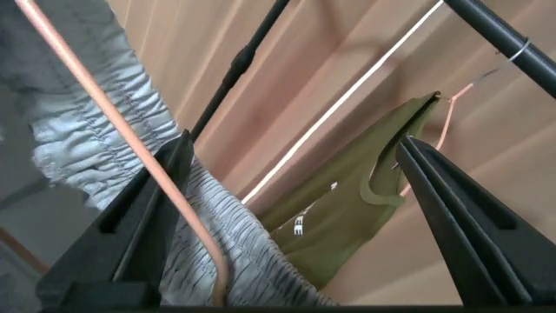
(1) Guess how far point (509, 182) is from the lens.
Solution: 434 millimetres
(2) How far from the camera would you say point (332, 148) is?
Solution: 634 millimetres
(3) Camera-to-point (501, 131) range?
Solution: 421 millimetres
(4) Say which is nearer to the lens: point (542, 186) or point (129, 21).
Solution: point (542, 186)
